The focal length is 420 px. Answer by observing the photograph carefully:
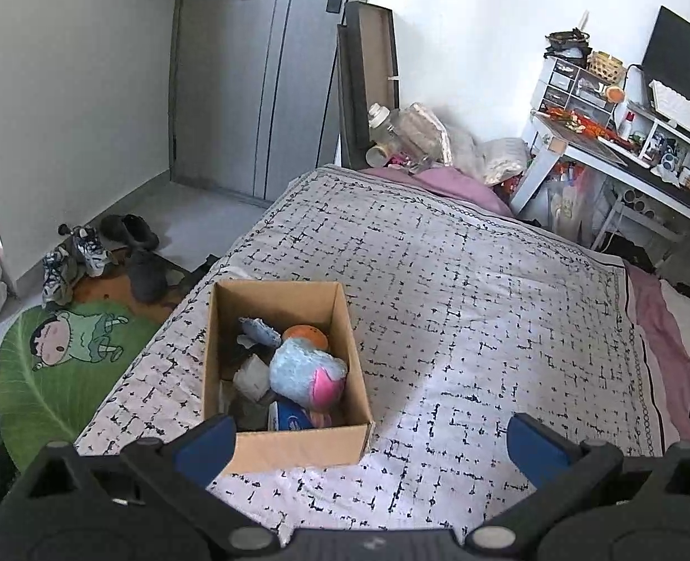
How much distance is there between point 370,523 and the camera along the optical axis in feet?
1.21

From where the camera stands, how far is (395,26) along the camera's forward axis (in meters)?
1.20

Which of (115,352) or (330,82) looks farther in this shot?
(330,82)

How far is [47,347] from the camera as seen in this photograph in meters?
0.98

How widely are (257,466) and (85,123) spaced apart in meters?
1.38

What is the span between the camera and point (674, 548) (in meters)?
0.04

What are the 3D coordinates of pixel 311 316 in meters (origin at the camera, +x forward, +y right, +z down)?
(0.529, -0.043, 0.045)

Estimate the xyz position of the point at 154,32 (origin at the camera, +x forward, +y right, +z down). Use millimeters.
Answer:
(1301, -759, -988)

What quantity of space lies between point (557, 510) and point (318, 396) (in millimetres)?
372

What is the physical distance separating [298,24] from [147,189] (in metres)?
0.93

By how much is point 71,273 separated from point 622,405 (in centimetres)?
150.9

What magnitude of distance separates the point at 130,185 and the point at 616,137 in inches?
70.31

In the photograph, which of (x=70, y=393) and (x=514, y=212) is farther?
(x=514, y=212)

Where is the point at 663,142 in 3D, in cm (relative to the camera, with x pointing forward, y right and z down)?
(95.7, 96.9, -45.9)

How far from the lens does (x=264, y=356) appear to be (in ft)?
1.62

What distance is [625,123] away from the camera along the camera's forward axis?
1.02 m

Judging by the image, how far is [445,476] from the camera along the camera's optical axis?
1.357 ft

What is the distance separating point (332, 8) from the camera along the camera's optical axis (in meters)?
1.21

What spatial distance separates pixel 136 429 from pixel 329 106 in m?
1.31

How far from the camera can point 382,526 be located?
1.197 feet

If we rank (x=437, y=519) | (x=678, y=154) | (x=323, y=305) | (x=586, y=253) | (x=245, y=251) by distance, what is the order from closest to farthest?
(x=437, y=519), (x=323, y=305), (x=245, y=251), (x=586, y=253), (x=678, y=154)

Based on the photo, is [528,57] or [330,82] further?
[330,82]

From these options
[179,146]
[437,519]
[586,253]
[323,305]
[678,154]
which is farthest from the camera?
[179,146]
